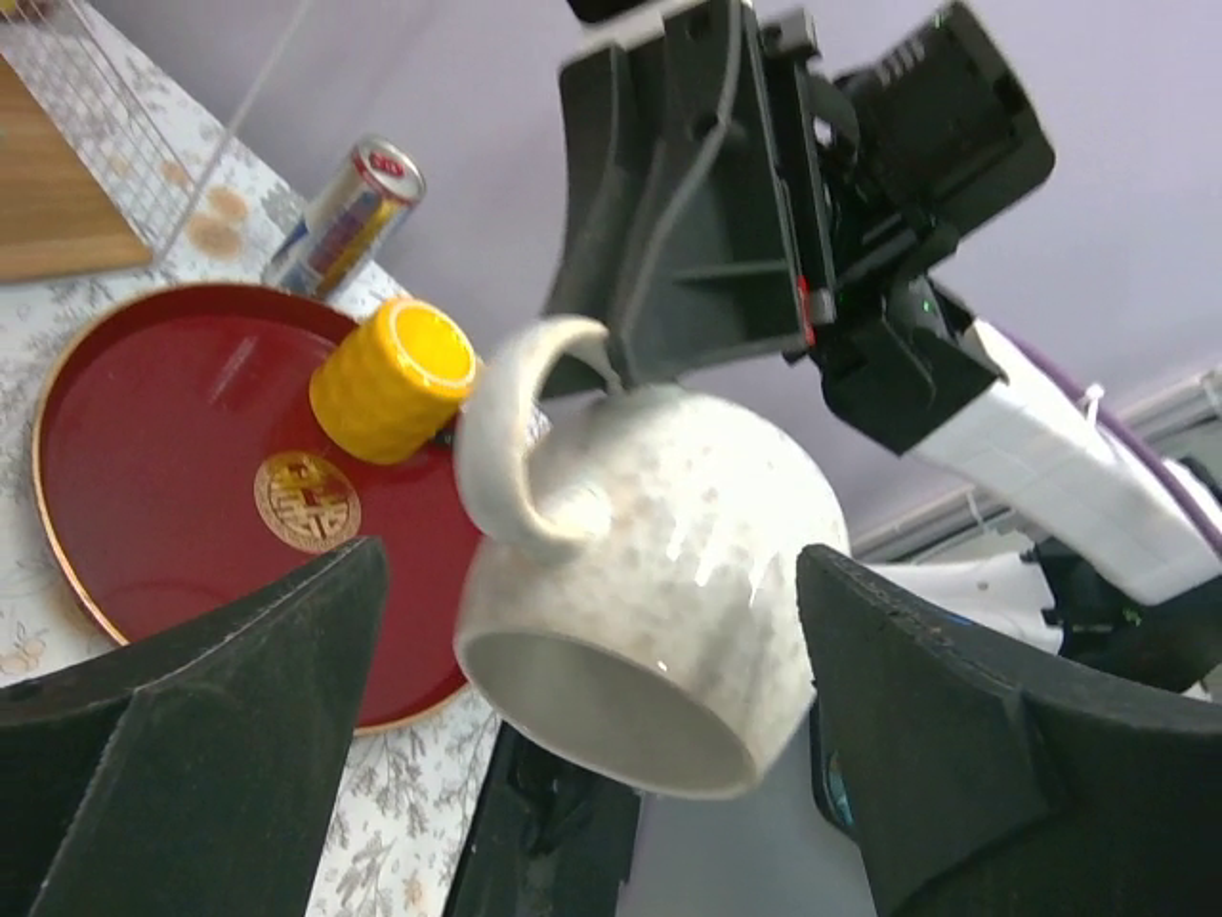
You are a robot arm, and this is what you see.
### Someone sharing the camera's viewpoint is told to glance toward the yellow mug. With 12 o'clock straight ahead, should they glance nearer 3 o'clock or 9 o'clock?
9 o'clock

### Of the handle and the yellow mug, is the handle the one that isn't nearer the camera?
no

### If a fog effect that thickens with distance were added to this image, which of the handle or the yellow mug would stay more clearly visible?
the handle

